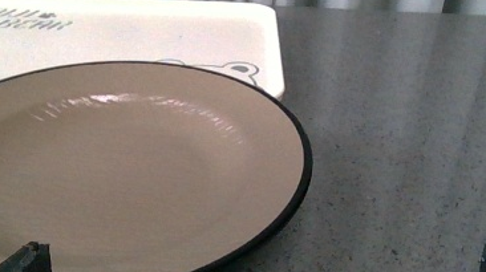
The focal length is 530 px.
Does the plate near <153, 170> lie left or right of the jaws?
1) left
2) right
1) left
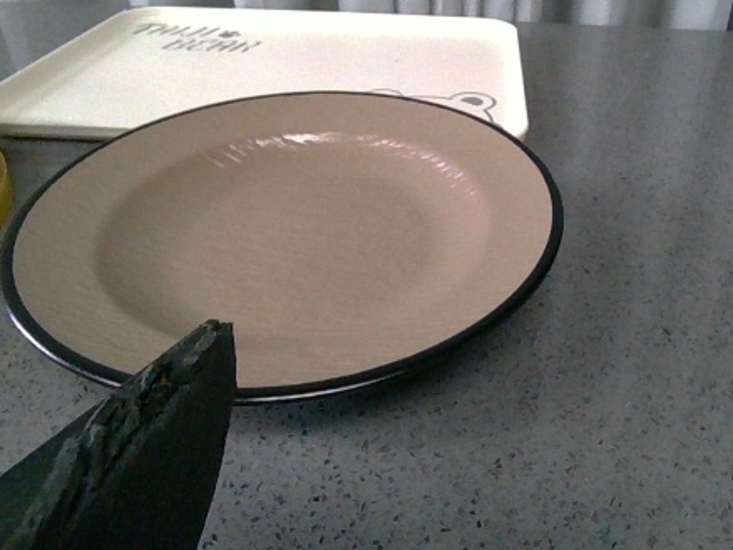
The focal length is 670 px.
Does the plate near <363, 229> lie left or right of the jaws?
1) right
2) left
2) left
